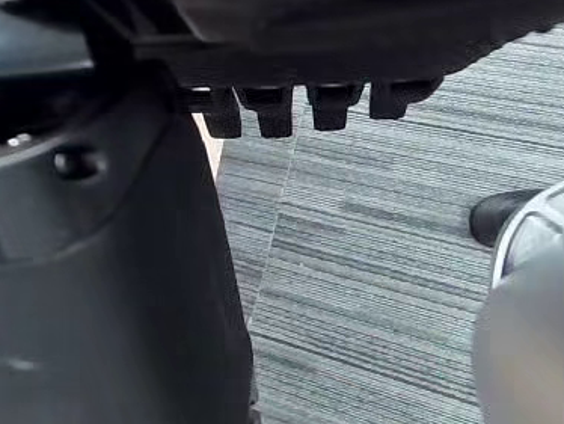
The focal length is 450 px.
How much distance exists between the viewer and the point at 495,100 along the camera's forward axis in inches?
21.55

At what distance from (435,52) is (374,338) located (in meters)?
0.542

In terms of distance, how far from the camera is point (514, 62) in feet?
1.783

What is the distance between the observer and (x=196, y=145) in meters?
0.075

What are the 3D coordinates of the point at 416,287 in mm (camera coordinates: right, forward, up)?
(165, 559, -92)

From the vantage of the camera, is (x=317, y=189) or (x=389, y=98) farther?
(x=317, y=189)

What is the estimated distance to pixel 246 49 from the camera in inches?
2.51

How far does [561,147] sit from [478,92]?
4.45 inches

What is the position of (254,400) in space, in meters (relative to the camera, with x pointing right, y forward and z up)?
(-0.006, 0.100, -0.041)

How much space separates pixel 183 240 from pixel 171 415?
0.087ft

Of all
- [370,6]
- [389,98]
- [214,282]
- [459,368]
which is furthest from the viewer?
[459,368]

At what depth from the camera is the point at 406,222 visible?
566 millimetres

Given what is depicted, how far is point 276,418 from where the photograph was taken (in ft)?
1.939

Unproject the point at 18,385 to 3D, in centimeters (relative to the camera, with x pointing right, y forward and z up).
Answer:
(-3.4, 6.1, -2.3)

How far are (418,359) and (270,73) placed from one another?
0.548m

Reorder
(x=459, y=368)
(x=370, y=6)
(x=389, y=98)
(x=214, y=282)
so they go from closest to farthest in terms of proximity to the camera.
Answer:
(x=370, y=6) → (x=214, y=282) → (x=389, y=98) → (x=459, y=368)

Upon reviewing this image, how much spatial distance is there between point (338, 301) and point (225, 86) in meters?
0.527

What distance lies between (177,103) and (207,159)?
1.3 centimetres

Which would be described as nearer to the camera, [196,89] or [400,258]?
[196,89]

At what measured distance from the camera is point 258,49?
64 millimetres

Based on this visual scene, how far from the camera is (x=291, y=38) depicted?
6.0 cm

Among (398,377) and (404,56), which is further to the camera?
(398,377)

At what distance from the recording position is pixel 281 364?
0.593 m
